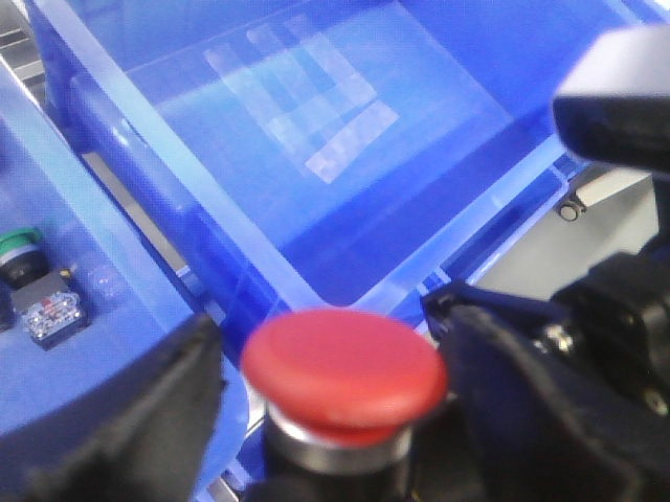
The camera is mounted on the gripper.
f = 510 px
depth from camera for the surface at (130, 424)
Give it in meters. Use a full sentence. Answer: In camera coordinates, the surface at (130, 424) has a depth of 0.078 meters.
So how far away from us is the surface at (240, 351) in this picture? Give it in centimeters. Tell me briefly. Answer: The surface at (240, 351) is at a depth of 36.4 centimeters.
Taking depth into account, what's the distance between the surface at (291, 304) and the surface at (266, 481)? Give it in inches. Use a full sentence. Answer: The vector from the surface at (291, 304) to the surface at (266, 481) has a length of 6.4 inches.
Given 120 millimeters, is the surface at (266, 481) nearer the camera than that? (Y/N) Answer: Y
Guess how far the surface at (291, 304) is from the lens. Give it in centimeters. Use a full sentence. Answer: Seen from the camera, the surface at (291, 304) lies at a depth of 25.3 centimeters.
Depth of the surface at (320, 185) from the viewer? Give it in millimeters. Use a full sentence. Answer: From the lens, the surface at (320, 185) is about 492 millimeters away.
